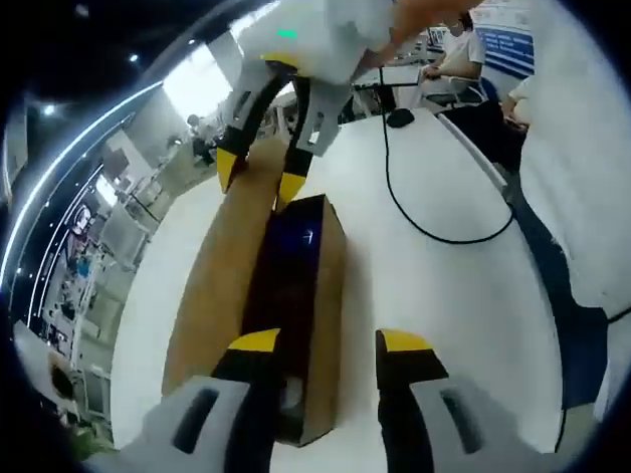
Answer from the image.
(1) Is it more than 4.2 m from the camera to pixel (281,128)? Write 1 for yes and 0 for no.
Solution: 0
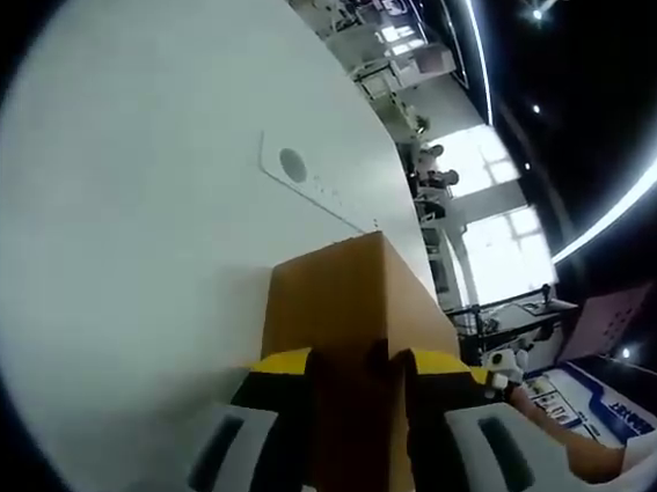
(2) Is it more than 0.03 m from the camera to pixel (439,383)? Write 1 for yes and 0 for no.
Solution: 1
